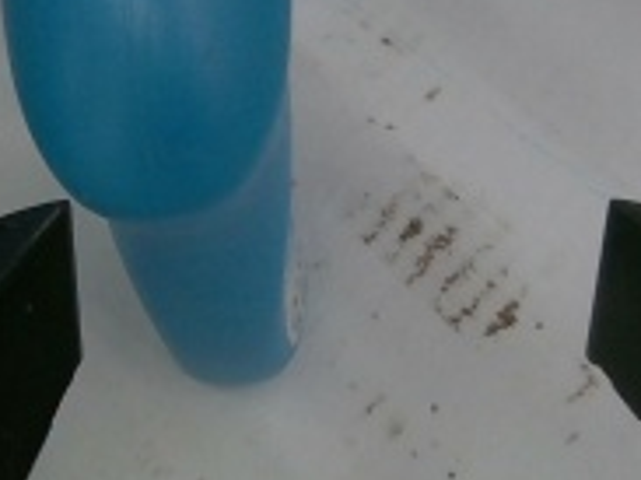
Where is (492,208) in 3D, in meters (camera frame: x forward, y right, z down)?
(0.287, 0.063, -0.012)

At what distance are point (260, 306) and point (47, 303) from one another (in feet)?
0.39

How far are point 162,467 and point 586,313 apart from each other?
153 mm

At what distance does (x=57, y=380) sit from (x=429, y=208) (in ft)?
0.69

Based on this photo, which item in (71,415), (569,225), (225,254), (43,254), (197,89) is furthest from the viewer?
(569,225)

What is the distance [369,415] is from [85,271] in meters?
0.12

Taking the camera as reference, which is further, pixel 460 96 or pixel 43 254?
pixel 460 96

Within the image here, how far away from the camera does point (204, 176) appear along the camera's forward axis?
14.5cm

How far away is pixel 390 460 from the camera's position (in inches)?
9.93

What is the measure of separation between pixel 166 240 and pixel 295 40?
179 mm

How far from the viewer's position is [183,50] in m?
0.13

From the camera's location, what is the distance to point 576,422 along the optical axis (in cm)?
25.7

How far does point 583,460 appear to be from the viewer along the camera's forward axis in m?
0.25

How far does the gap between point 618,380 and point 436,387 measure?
16.3cm

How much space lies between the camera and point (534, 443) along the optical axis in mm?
254

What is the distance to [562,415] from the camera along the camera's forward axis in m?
0.26

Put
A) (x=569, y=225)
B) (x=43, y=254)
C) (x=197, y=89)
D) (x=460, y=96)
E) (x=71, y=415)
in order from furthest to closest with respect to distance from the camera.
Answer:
(x=460, y=96) > (x=569, y=225) > (x=71, y=415) > (x=197, y=89) > (x=43, y=254)

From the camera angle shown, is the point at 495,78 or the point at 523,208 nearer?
the point at 523,208

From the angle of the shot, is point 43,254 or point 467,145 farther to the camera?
point 467,145

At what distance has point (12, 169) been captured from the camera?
294 millimetres

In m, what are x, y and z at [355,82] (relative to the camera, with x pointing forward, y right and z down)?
(0.309, 0.014, -0.064)

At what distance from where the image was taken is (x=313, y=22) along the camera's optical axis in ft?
1.05

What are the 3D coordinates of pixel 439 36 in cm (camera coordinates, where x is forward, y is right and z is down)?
(31.8, 4.9, -8.5)
